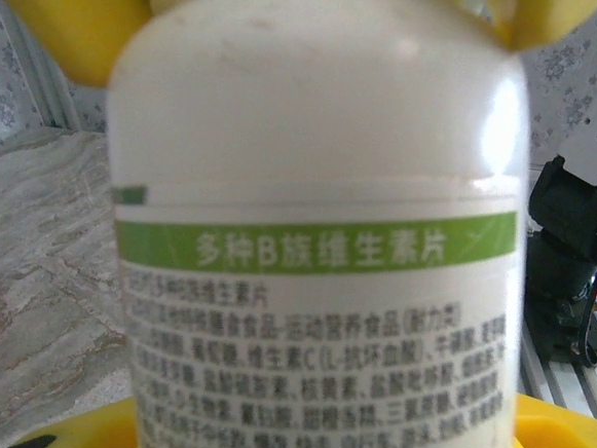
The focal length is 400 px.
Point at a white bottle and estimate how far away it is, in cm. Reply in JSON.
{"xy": [323, 154], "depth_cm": 4.2}
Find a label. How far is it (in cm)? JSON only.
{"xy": [323, 247], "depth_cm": 4.3}
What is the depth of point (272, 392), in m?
0.044
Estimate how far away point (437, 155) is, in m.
0.044
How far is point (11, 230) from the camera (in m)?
0.461
